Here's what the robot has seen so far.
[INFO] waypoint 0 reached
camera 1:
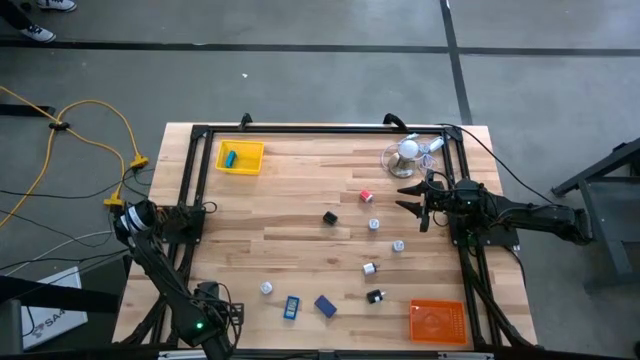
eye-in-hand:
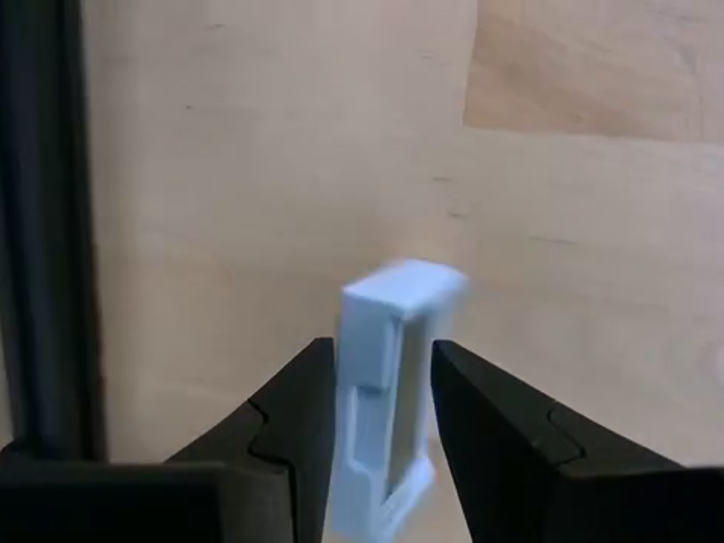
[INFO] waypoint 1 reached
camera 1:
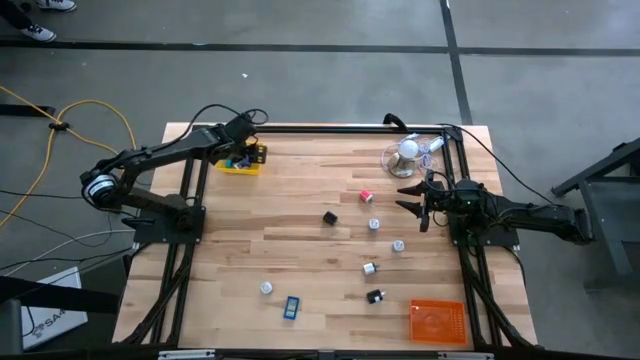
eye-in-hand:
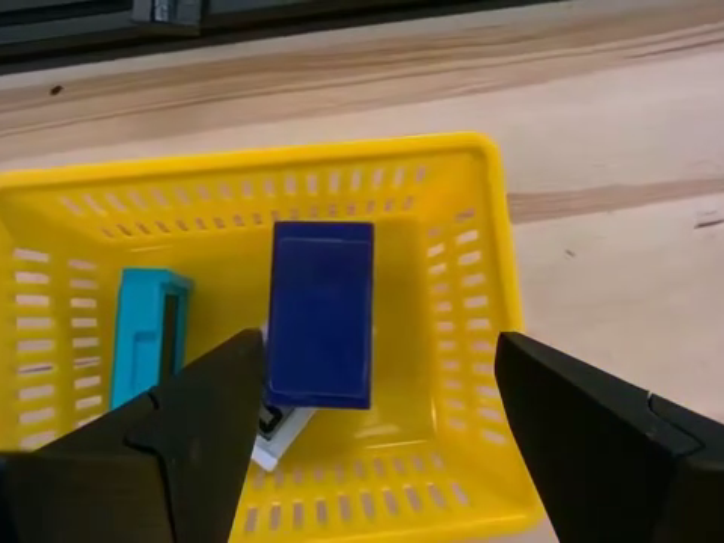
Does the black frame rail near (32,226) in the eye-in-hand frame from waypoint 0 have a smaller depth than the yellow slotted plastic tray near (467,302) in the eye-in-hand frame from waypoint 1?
yes
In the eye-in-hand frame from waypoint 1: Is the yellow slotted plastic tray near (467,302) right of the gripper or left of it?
right
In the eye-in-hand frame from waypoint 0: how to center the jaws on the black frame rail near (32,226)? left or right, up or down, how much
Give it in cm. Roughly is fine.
left by 9, then up by 2
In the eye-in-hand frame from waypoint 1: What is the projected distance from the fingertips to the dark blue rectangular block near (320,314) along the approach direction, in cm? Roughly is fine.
4
